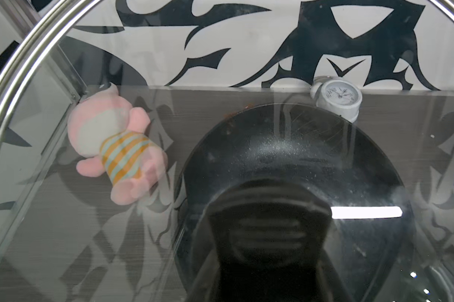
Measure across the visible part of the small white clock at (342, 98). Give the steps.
Real span: about 10.6 cm
Edges: (313, 84), (359, 106)
Span in pixels = sqrt((359 - 313)^2 + (106 - 84)^2) = 51 px
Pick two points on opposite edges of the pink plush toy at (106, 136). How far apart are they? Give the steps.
Real span: about 17.7 cm
Edges: (73, 109), (158, 180)
Span in pixels = sqrt((158 - 73)^2 + (180 - 109)^2) = 111 px
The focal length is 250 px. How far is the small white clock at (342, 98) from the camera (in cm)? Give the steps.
Distance = focal length * real span / span in pixels = 250 * 10.6 / 51 = 52.0 cm
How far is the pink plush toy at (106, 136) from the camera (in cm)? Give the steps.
Distance = focal length * real span / span in pixels = 250 * 17.7 / 111 = 39.9 cm
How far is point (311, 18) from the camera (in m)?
0.474
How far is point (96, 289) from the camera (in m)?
0.352
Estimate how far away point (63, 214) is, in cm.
40.9
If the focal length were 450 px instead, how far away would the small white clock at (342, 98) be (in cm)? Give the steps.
Distance = focal length * real span / span in pixels = 450 * 10.6 / 51 = 93.5 cm
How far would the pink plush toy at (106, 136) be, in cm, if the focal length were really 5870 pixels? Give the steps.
Distance = focal length * real span / span in pixels = 5870 * 17.7 / 111 = 936.0 cm
